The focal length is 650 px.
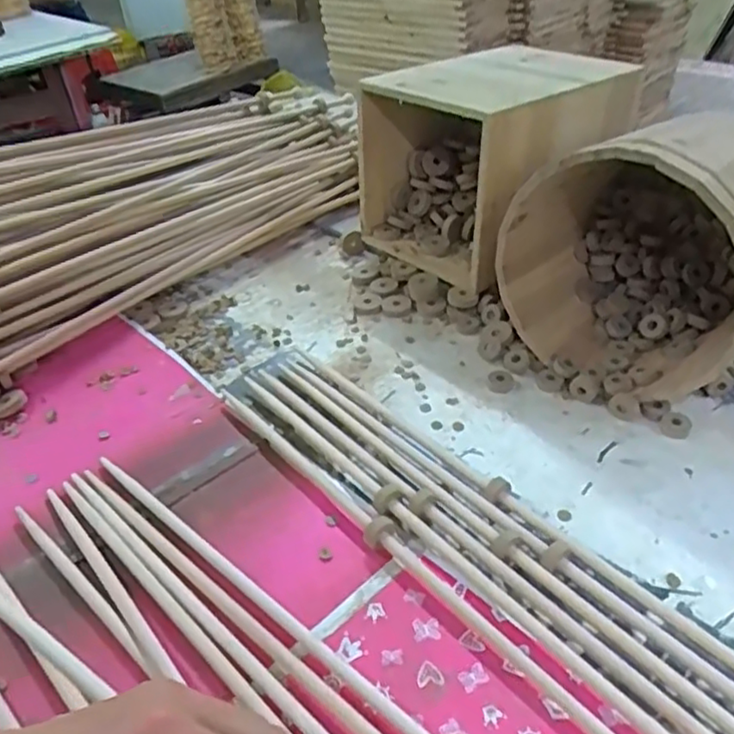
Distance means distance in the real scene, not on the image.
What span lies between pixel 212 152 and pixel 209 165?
0.03 metres

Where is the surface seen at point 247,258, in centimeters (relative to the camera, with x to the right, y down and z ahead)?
(-16.1, -14.6, 87.9)

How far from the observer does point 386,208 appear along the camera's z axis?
833 mm

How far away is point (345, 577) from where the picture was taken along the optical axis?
49.0 cm

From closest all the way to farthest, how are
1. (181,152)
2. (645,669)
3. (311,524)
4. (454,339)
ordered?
(645,669)
(311,524)
(454,339)
(181,152)

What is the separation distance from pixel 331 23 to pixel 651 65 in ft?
2.67

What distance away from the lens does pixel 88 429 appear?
645mm

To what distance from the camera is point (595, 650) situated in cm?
43.3

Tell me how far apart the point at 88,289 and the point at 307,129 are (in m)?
0.40

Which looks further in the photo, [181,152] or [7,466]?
[181,152]

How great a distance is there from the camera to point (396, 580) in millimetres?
484

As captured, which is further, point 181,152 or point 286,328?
point 181,152

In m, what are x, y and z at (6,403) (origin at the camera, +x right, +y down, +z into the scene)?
(-0.368, 0.037, 0.666)

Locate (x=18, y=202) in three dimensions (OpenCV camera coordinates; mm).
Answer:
(-411, -194, 770)

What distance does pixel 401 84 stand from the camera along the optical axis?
0.71 meters

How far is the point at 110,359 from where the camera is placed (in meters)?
0.73

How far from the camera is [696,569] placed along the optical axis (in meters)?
0.47

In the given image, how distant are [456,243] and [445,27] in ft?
1.98

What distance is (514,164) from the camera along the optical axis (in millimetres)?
665

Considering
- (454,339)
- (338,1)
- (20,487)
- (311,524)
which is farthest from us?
(338,1)

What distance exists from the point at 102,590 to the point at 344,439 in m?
0.23

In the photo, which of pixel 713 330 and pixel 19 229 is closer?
pixel 713 330

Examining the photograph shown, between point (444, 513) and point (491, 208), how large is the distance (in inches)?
12.69
